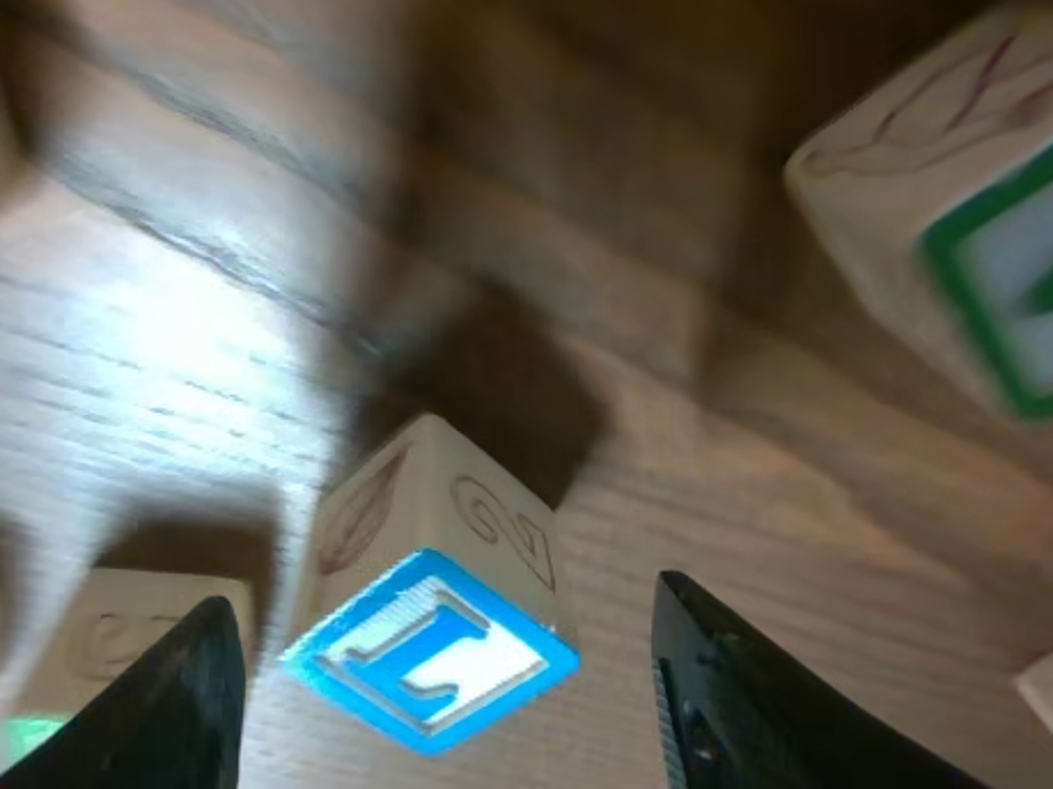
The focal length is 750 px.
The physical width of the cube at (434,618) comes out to forty-two millimetres.
